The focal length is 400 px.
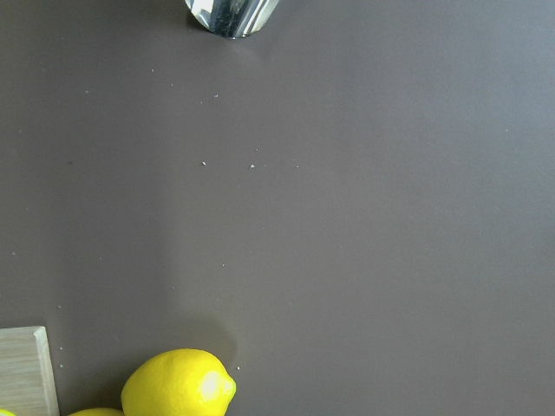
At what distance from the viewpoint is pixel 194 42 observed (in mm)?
321

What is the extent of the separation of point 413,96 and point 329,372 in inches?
10.01

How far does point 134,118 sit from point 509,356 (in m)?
0.399

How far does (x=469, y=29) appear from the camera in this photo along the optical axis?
13.21 inches

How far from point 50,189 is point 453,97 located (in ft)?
1.131

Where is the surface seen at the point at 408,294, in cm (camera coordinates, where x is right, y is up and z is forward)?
(11.7, -7.9, 36.0)

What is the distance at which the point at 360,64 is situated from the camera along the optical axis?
33.3 centimetres

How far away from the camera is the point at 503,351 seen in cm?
37.4

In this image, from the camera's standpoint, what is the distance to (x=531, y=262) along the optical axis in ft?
1.198

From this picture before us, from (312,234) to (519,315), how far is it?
21.0 centimetres

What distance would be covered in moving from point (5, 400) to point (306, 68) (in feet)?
1.223

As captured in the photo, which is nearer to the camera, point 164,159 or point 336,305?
point 164,159

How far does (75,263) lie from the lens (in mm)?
336

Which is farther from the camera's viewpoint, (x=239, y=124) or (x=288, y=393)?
(x=288, y=393)

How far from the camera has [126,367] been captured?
35.0cm

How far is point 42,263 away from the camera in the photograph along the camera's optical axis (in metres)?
0.334

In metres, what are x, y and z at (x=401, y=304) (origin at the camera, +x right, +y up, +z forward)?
(0.111, -0.088, 0.361)

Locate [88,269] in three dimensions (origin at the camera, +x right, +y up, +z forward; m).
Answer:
(-0.160, -0.053, 0.337)

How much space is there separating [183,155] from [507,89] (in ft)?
0.926

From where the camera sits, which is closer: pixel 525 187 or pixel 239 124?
pixel 239 124

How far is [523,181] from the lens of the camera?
13.98 inches
